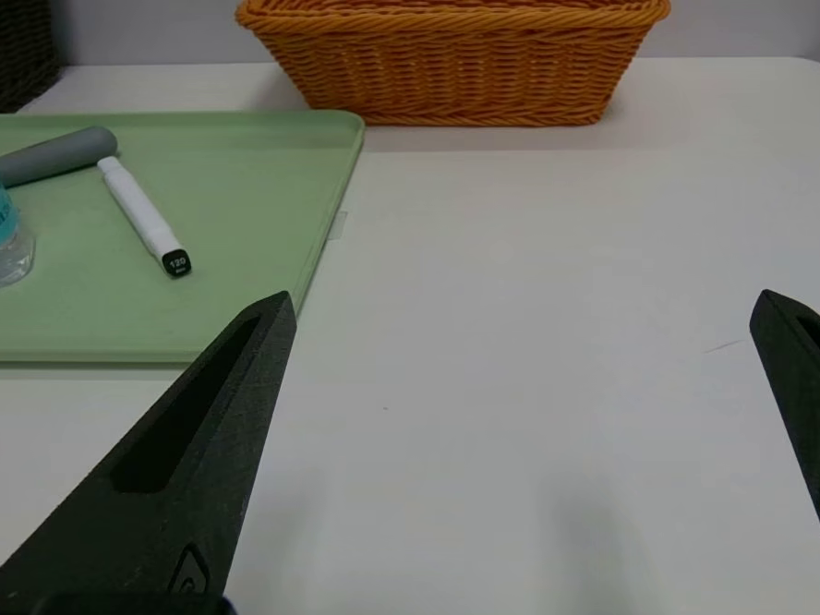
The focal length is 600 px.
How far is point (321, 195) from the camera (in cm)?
37.6
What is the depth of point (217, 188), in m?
0.386
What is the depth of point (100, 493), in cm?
7.2
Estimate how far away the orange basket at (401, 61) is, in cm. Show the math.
Actual size ≈ 24.2 cm
Edge pixels: (279, 62), (629, 62)
Size in pixels = 629 − 279 = 350 px
Depth = focal length × actual size ÷ size in pixels = 600 × 24.2 ÷ 350 = 41.5 cm
